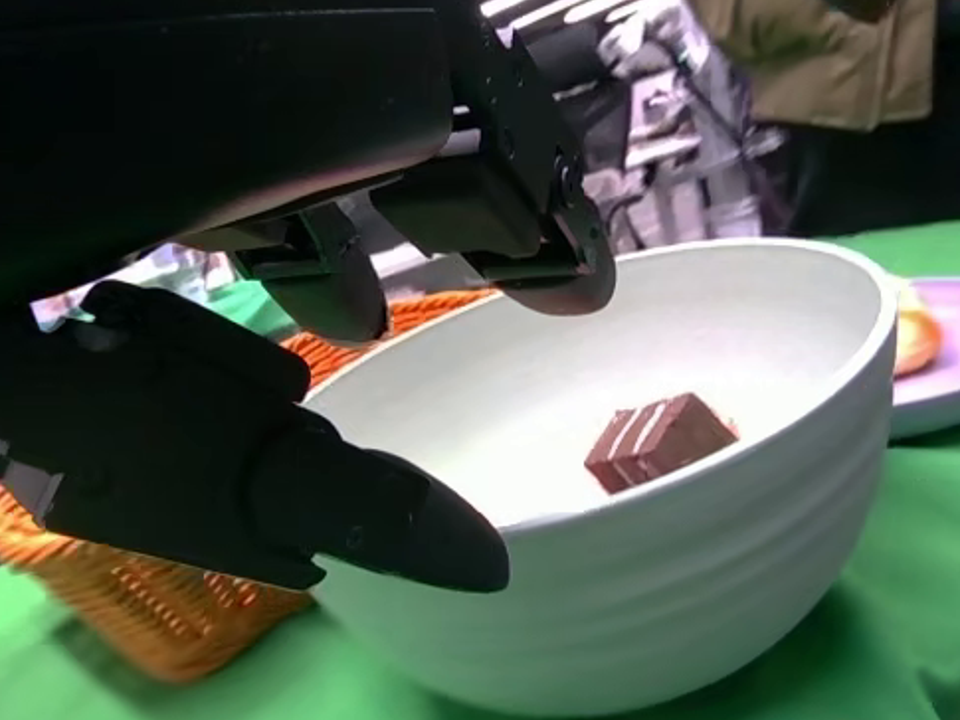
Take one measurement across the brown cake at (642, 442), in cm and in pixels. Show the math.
Actual size ≈ 4.4 cm
Edges: (584, 465), (715, 414)
Size in the image = √((715 − 584)² + (465 − 414)²) = 141 px
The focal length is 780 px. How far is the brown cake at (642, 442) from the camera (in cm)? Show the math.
Depth = focal length × actual size ÷ size in the image = 780 × 4.4 ÷ 141 = 24.3 cm
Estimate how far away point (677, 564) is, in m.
0.168
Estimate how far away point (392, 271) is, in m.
1.224
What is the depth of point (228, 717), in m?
0.276
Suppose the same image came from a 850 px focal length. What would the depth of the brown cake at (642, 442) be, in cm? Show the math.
Depth = focal length × actual size ÷ size in the image = 850 × 4.4 ÷ 141 = 26.5 cm
